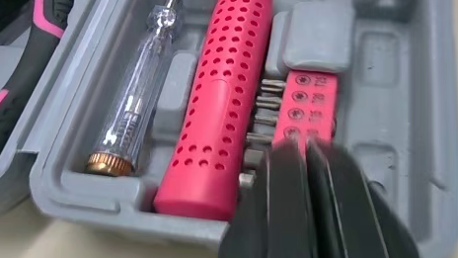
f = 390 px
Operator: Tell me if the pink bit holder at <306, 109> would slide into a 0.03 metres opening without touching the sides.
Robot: yes
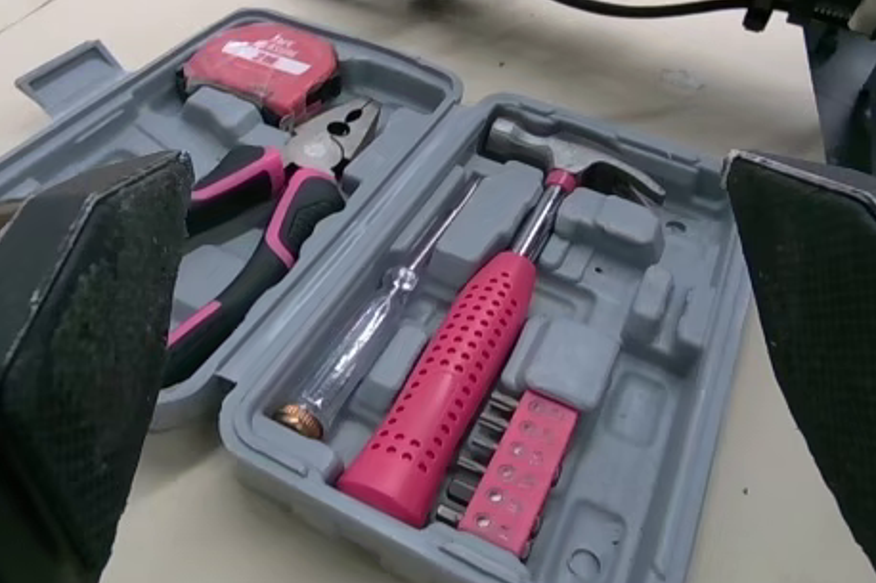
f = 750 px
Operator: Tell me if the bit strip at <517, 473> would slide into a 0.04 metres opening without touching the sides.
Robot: yes
